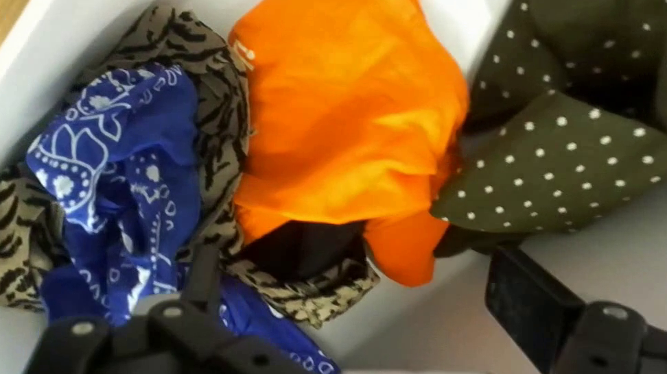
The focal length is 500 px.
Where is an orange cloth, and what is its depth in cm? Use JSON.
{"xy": [348, 94], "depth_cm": 26.6}
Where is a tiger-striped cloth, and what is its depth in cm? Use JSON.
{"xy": [221, 138], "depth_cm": 27.0}
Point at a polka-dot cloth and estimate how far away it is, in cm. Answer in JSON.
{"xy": [560, 168], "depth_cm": 25.3}
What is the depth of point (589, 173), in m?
0.250
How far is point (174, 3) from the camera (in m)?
0.296
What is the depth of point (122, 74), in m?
0.250
